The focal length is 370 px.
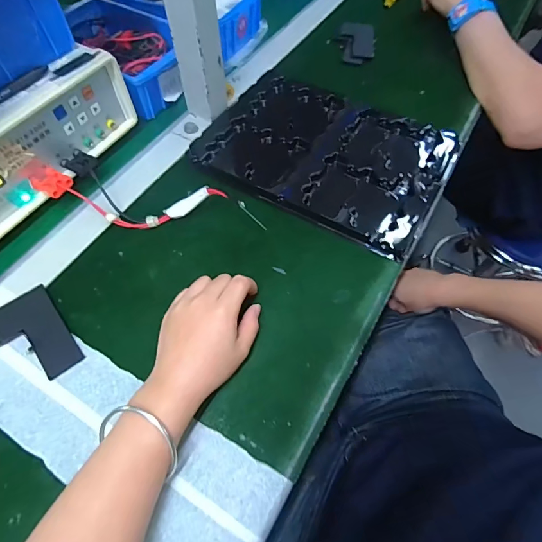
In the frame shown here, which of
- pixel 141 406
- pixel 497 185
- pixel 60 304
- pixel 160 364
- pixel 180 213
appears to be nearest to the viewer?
pixel 141 406

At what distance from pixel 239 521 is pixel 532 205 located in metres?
0.72

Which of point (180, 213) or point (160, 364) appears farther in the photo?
point (180, 213)

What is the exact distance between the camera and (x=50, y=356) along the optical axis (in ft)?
1.11

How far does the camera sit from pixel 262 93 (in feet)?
1.71

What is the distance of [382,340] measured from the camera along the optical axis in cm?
58.7

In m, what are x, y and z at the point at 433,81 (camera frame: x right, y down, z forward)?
(0.244, -0.282, 0.551)

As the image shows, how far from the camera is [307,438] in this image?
0.30 m

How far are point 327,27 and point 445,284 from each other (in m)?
0.47

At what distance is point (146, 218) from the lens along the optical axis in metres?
0.41

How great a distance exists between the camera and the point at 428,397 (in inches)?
20.17

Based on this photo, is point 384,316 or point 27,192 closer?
point 27,192

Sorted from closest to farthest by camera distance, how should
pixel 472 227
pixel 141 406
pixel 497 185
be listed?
pixel 141 406, pixel 497 185, pixel 472 227

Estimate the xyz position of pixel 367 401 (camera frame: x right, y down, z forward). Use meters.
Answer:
(0.148, 0.200, 0.557)

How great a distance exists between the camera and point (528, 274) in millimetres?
855

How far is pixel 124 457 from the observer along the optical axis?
0.25 metres

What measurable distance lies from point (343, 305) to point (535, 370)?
2.009 ft

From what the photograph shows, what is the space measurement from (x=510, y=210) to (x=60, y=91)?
775 millimetres

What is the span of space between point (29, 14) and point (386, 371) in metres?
0.61

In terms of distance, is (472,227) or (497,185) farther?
(472,227)

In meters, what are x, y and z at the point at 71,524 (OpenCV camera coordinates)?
(-0.125, 0.159, 0.230)

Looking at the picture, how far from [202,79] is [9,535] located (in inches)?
18.78

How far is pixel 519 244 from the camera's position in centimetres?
79.2
